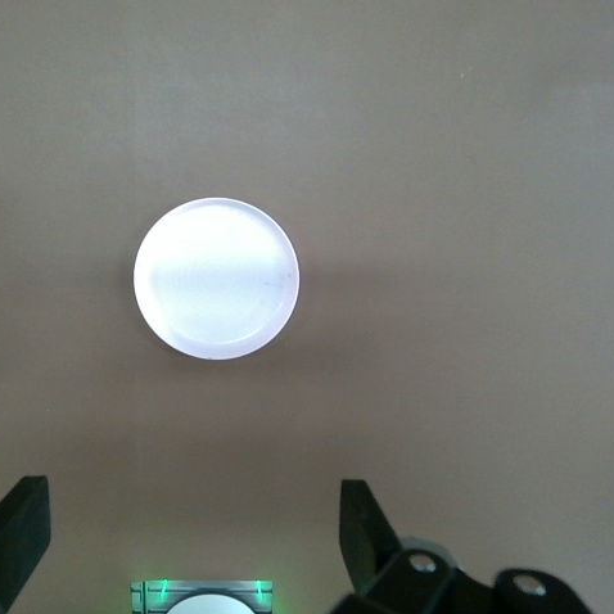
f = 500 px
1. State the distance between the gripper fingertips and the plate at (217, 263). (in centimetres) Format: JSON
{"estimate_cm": 42.0}
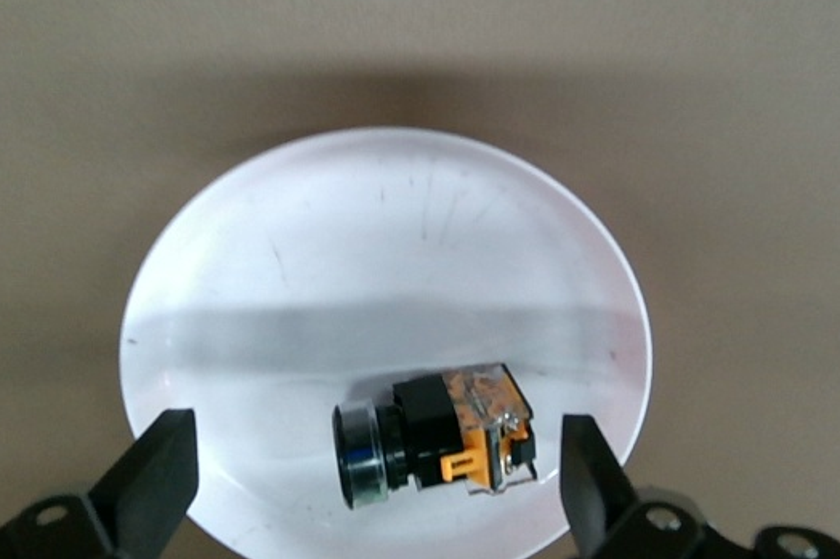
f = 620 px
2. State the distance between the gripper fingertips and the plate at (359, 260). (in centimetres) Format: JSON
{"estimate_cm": 7.1}
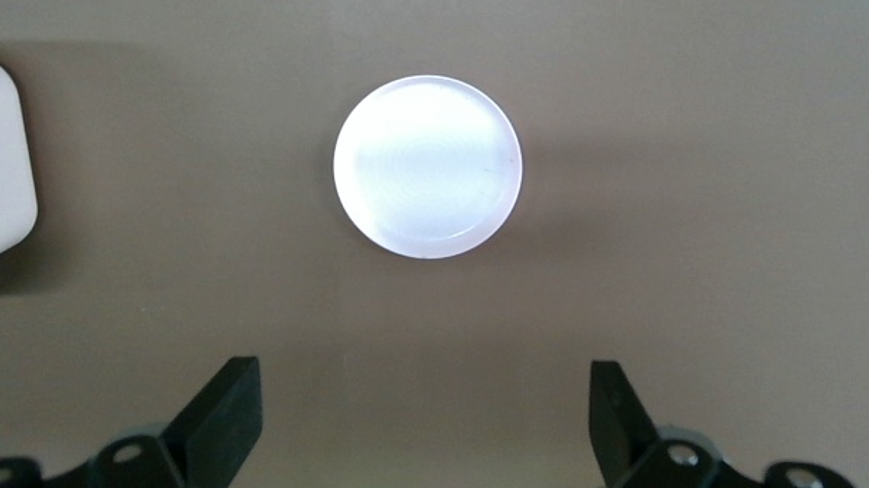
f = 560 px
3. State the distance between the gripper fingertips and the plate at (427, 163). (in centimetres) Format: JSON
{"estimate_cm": 41.2}
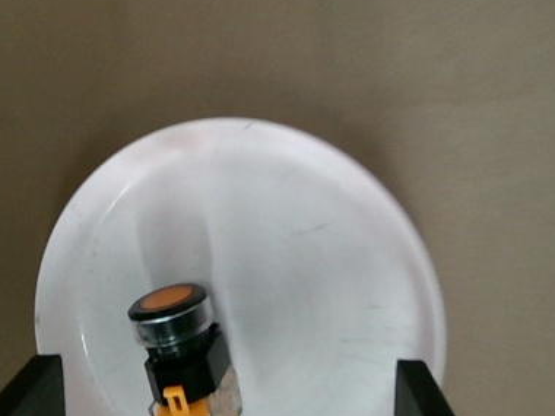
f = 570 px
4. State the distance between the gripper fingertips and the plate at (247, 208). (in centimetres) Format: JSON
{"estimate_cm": 10.5}
